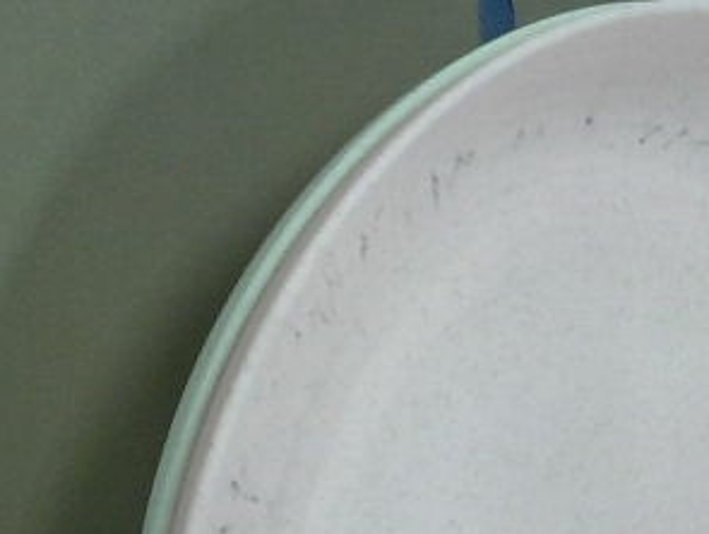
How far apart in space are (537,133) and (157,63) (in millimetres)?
74

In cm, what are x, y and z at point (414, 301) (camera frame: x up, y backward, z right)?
(-0.6, -21.1, 1.1)

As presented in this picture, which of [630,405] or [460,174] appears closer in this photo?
[460,174]

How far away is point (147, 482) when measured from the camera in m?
0.198

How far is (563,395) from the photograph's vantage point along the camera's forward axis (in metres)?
0.234

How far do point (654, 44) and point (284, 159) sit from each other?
2.83 inches

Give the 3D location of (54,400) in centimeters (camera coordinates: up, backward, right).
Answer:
(-2.3, -18.8, -5.1)

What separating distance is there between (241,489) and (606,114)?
10.3cm

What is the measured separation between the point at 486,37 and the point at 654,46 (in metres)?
0.033

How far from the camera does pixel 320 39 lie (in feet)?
0.690

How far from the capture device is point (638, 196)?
23.9cm

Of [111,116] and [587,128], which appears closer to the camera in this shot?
[111,116]

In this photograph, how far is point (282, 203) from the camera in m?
0.209

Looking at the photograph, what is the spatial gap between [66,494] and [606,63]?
125 mm

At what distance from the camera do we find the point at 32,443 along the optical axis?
0.613 ft

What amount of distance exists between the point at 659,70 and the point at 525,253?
4.3cm

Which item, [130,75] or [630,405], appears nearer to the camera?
[130,75]

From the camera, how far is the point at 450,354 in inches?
8.56

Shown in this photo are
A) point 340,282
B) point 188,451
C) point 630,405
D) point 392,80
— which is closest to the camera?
point 188,451

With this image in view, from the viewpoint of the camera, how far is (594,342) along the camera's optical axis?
0.237 metres

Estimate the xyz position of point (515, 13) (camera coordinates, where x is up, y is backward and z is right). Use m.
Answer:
(0.052, -0.234, 0.033)

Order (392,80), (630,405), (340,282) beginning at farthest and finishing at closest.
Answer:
1. (630,405)
2. (392,80)
3. (340,282)

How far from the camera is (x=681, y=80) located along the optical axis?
0.227 metres
